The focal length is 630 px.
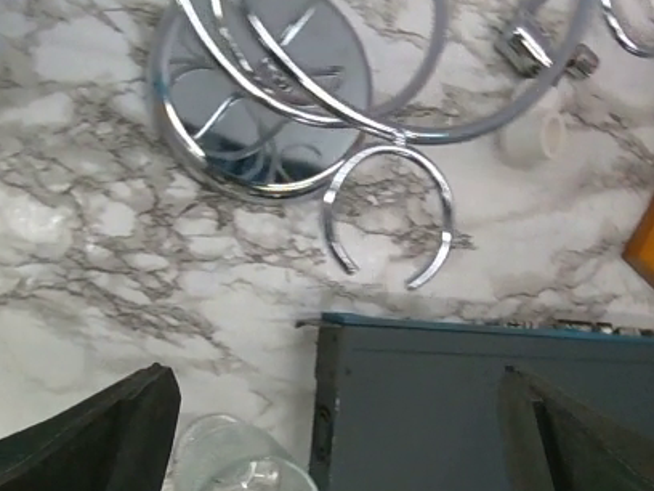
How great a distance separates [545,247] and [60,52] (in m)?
0.37

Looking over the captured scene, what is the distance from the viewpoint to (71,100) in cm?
38.8

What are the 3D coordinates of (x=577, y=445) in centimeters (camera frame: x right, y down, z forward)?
(3.9, 3.1, 9.2)

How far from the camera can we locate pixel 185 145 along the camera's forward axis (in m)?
0.39

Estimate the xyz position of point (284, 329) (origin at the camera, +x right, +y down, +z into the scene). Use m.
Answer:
(-0.029, 0.058, 0.428)

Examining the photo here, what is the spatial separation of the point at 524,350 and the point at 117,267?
0.28 metres

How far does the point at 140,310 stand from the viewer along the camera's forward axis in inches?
15.62

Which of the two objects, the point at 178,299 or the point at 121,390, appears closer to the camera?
the point at 121,390

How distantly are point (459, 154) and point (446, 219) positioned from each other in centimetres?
5.1

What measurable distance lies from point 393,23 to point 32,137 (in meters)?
0.25

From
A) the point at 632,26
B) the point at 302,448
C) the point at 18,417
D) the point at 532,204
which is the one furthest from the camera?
the point at 632,26

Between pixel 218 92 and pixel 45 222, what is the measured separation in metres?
0.13

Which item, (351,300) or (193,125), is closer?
(193,125)

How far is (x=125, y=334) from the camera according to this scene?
39.4 cm

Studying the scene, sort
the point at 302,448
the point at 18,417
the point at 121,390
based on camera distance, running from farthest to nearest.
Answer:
the point at 302,448, the point at 18,417, the point at 121,390

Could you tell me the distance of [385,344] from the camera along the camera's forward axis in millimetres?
405

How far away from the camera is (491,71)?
489 mm

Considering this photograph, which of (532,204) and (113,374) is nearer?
(113,374)

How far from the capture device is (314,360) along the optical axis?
1.424 ft

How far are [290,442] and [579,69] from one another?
36.5 centimetres

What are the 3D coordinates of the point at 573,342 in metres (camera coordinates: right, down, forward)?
(0.184, 0.072, 0.456)

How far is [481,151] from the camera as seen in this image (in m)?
0.48

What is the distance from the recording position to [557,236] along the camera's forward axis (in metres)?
0.51
